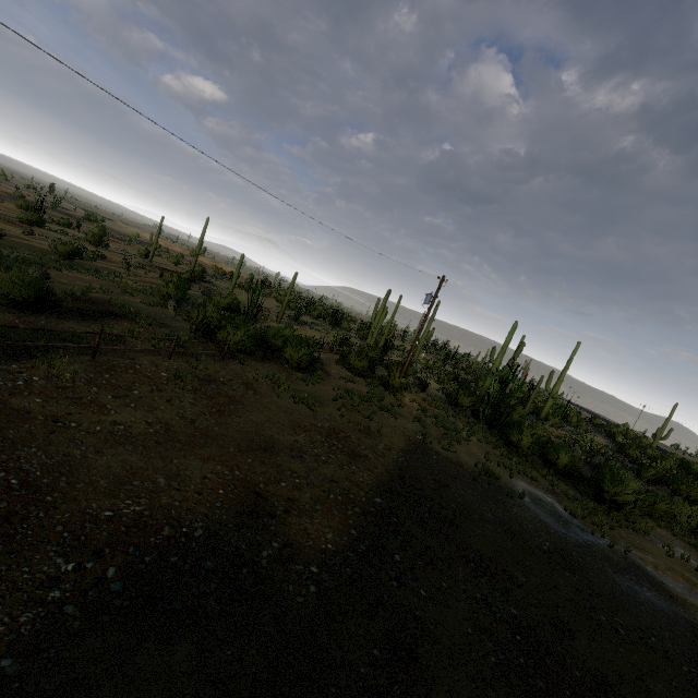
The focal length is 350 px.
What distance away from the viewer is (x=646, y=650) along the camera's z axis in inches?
288

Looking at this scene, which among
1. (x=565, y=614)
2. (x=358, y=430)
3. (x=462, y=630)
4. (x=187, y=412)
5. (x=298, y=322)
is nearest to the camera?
(x=462, y=630)

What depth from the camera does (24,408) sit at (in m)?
6.91

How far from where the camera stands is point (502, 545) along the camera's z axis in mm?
9117

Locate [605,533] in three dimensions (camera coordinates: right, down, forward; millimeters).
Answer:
(9412, 6774, 12789)

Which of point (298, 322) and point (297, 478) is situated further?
point (298, 322)

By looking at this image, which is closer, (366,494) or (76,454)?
(76,454)

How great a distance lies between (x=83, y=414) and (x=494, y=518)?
11146 mm

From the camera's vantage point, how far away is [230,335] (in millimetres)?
14898

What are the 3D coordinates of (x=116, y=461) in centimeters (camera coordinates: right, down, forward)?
(-425, 206, 637)

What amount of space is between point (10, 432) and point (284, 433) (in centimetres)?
604

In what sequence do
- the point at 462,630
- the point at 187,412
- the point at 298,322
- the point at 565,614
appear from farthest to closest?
the point at 298,322 > the point at 187,412 > the point at 565,614 > the point at 462,630

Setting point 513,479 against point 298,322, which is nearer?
point 513,479

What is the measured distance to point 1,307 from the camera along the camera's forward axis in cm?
1173

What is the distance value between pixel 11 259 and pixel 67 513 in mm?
24615

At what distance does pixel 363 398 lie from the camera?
712 inches

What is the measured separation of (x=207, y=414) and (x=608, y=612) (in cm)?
1094

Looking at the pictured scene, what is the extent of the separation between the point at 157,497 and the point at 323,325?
4990 cm

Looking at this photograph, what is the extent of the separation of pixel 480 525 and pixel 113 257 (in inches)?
1880

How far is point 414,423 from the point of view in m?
18.0

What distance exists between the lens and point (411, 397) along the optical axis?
22.5 meters

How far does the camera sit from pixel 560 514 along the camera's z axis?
44.4 ft

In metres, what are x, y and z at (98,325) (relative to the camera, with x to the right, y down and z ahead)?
(-9.54, -0.89, 13.30)
